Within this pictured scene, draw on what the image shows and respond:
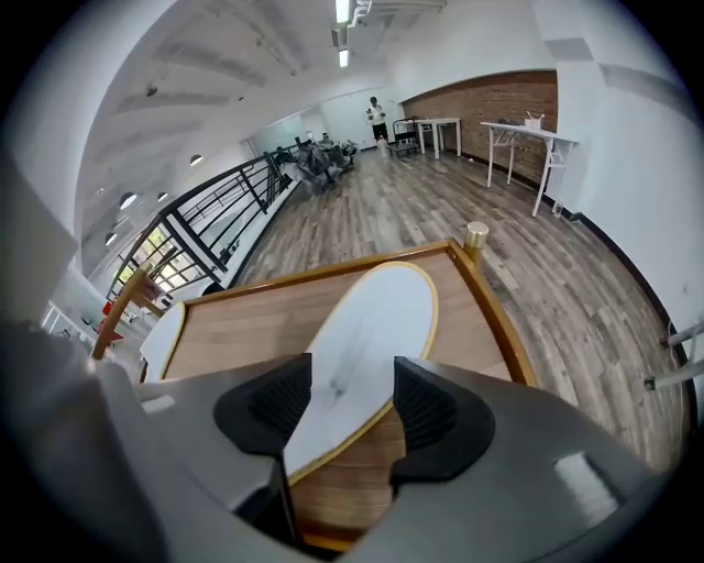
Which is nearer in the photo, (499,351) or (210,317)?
(499,351)

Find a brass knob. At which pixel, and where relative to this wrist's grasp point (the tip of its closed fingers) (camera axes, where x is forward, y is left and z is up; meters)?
(475,235), offset (0.043, -0.137, 0.093)

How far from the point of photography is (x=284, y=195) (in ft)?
10.511

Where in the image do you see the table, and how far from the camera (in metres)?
(484, 296), 0.135 metres

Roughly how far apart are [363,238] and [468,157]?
2918 millimetres

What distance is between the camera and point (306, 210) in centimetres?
233.3

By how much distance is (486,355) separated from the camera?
110mm

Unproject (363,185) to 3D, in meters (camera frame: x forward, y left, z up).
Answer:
(2.432, -0.170, 1.406)

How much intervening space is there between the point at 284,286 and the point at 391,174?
2937 millimetres

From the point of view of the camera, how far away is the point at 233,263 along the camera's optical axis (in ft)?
5.576

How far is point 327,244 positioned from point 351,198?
1.033 meters

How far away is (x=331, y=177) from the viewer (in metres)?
2.617

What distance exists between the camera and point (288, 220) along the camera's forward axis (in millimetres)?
2277

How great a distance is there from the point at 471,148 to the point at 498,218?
2192 millimetres

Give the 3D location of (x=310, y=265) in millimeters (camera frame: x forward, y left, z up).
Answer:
(1379, 357, 73)

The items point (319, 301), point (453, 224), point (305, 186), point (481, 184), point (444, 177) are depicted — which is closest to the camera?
point (319, 301)

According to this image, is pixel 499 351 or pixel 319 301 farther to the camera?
pixel 319 301

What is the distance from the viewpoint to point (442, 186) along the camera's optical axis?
5.792 ft

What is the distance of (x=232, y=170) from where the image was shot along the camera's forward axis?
5.935ft
